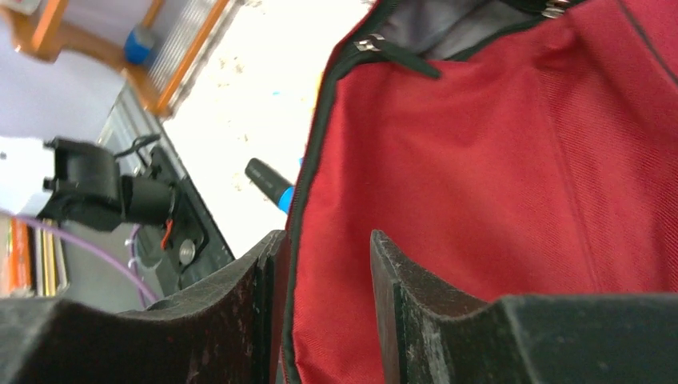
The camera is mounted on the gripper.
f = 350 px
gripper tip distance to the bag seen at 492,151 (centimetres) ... 12
